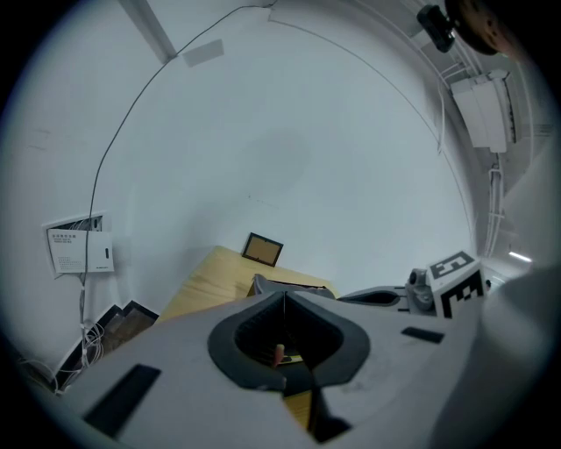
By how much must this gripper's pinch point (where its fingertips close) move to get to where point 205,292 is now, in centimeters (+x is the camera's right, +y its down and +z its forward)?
(-19.5, 11.3, 16.8)

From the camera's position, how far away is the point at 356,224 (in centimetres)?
60.8

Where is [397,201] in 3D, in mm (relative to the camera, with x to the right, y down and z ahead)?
(682, -138, 627)

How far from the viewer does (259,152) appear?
483mm

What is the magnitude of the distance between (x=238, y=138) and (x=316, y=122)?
0.340 meters

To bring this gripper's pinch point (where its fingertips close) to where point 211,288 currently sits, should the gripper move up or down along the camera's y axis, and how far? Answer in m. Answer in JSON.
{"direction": "down", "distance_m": 0.113}

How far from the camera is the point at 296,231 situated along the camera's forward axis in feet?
1.870

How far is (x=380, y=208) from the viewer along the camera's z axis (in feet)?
2.016

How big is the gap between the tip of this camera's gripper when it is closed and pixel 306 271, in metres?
0.547

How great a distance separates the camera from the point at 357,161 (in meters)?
0.547

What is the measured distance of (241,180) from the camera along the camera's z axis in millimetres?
495

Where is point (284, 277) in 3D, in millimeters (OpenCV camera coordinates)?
(11, 218, 521)

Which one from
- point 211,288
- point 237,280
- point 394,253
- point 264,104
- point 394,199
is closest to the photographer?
point 211,288

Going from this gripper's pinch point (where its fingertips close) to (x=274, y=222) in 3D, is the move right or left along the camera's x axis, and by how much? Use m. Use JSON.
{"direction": "left", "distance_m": 0.037}

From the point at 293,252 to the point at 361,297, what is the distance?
1.389ft

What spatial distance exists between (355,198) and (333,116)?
406 millimetres

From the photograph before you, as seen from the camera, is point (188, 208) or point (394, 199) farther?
point (394, 199)

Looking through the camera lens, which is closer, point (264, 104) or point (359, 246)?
point (264, 104)

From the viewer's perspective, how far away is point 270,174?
1.663 feet

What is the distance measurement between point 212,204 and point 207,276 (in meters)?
0.288

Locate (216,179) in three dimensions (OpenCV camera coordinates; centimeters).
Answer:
(-25.6, -18.0, 47.9)

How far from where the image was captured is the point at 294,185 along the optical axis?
1.738 feet

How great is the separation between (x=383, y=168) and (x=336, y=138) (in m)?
0.319

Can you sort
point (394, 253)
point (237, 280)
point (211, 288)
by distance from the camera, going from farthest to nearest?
point (394, 253)
point (237, 280)
point (211, 288)

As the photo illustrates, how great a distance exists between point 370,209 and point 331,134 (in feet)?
1.348

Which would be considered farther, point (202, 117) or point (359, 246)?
point (359, 246)

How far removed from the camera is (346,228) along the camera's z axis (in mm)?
603
